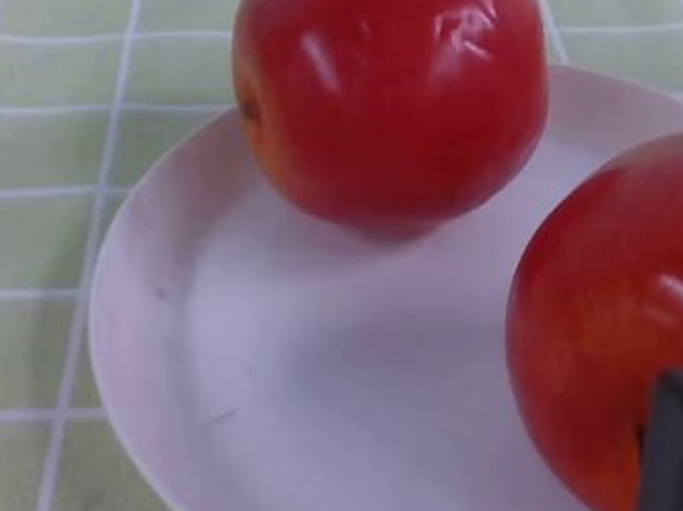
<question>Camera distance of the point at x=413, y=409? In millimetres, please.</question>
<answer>From where the picture was taken, the point at x=413, y=409 is about 265 millimetres away.</answer>
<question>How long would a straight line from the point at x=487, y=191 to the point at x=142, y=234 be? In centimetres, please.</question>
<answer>Measured in 3D, the distance from the point at x=487, y=191 to the point at x=142, y=234 is 8.8 centimetres.</answer>
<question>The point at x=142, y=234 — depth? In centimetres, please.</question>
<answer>The point at x=142, y=234 lies at roughly 29.0 centimetres from the camera.</answer>
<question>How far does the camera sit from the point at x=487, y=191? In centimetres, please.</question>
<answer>The point at x=487, y=191 is at a depth of 27.8 centimetres.</answer>
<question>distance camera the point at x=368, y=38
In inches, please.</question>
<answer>The distance from the camera to the point at x=368, y=38 is 9.6 inches.</answer>
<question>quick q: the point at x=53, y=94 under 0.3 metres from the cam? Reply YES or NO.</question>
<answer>NO</answer>
